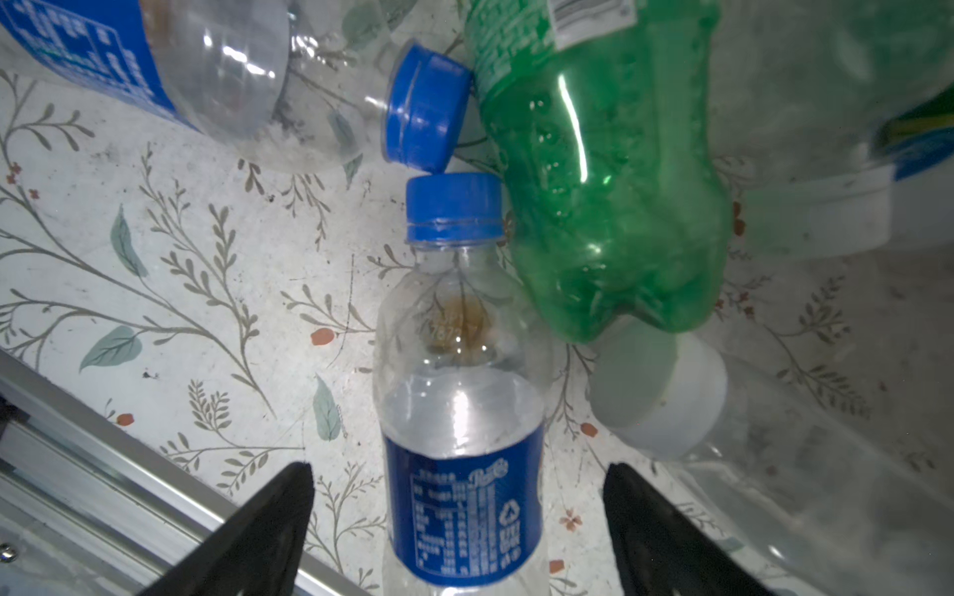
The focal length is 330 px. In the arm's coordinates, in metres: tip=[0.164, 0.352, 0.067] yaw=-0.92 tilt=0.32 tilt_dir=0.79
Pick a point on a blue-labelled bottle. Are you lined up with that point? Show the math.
Blue-labelled bottle: at (460, 408)
Going straight down, the gripper lands at: (456, 481)
Offset right in the image ≈ 0.001 m
Offset up in the image ≈ 0.021 m
Image right, in the arm's axes = (cos(yaw), sin(yaw)) = (cos(-0.92), sin(-0.92)) = (0.606, -0.796)
Image up, in the arm's axes = (-sin(yaw), cos(yaw)) = (0.796, 0.606)
Move = offset right * image right + offset up * image up = 0.001 * (0.606, -0.796) + 0.021 * (0.796, 0.606) = (0.017, 0.012) m
Goal = tip + move = (0.164, 0.352) + (0.017, 0.012) = (0.181, 0.364) m
Length of the move = sqrt(0.017^2 + 0.012^2) = 0.021 m
Lined up (within 0.02 m)? 0.021 >= 0.02, so no
